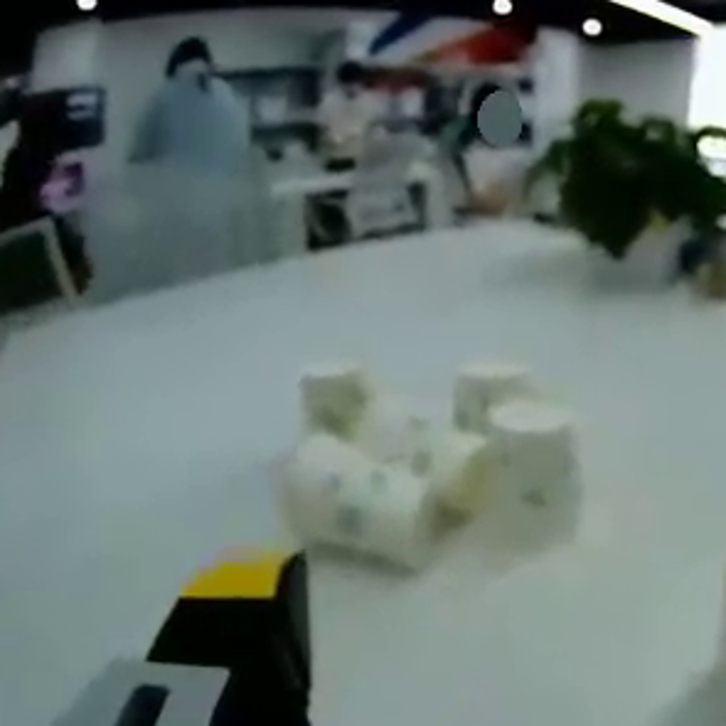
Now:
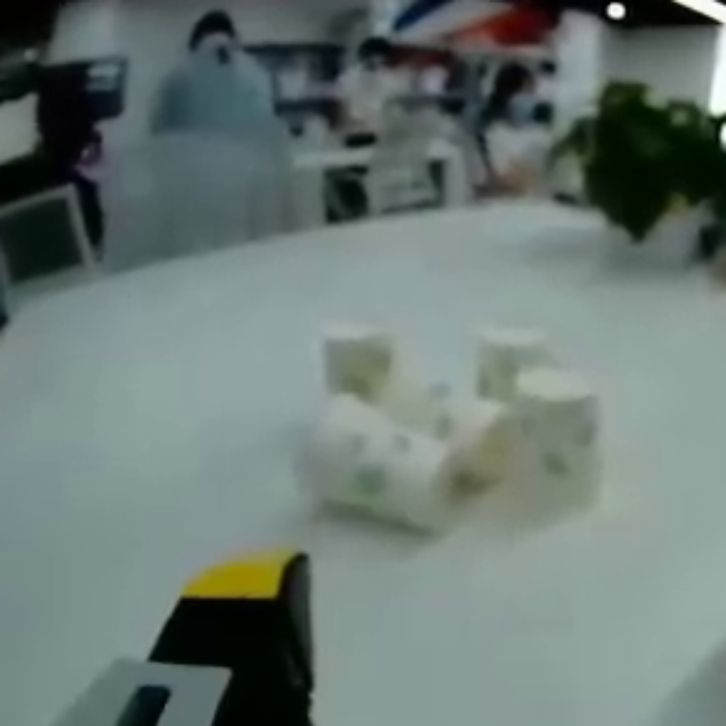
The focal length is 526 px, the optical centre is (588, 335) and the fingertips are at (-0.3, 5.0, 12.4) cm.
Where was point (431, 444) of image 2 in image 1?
[410, 480]
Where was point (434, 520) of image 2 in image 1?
[415, 555]
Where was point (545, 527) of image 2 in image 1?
[526, 559]
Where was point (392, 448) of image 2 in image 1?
[371, 485]
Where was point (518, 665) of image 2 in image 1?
[502, 697]
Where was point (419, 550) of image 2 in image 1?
[402, 583]
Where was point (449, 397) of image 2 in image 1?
[427, 431]
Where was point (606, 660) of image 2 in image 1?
[589, 690]
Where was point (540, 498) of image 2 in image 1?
[520, 530]
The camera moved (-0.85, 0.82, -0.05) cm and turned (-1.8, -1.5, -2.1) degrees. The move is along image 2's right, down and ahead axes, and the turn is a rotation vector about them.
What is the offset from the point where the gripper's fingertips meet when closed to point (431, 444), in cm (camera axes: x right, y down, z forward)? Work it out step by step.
Same point in image 1: (410, 480)
Lens distortion: too large to triangulate
Estimated depth ~ 29.2 cm
Right of the camera ~ -9.1 cm
Down from the camera ~ 6.4 cm
Offset = (right, down, depth) - fingertips = (-9.1, 6.4, 29.2) - (-0.3, 5.0, 12.4) = (-8.8, 1.4, 16.8) cm
Between the fingers? no
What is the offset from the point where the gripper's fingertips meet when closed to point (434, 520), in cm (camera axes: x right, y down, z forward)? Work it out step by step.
Same point in image 1: (415, 555)
Lens distortion: too large to triangulate
Estimated depth ~ 28.2 cm
Right of the camera ~ -9.0 cm
Down from the camera ~ 10.8 cm
Offset = (right, down, depth) - fingertips = (-9.0, 10.8, 28.2) - (-0.3, 5.0, 12.4) = (-8.7, 5.8, 15.8) cm
Between the fingers? no
